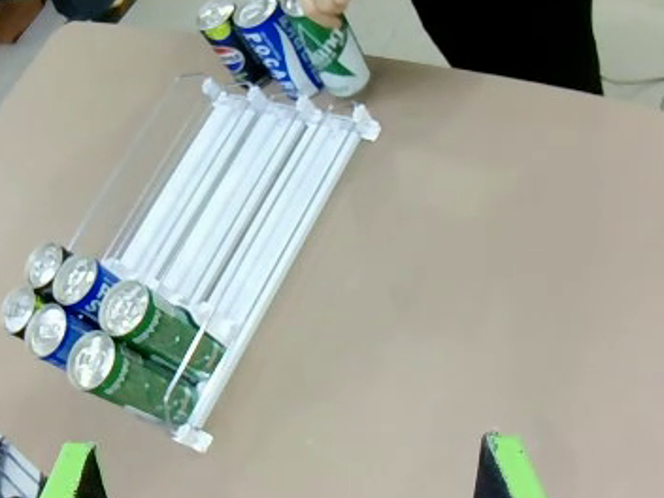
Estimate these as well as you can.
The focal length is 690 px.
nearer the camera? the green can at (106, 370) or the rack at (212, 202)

green can

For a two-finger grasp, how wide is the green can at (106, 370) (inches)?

1.8

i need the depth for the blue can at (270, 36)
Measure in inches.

27.8

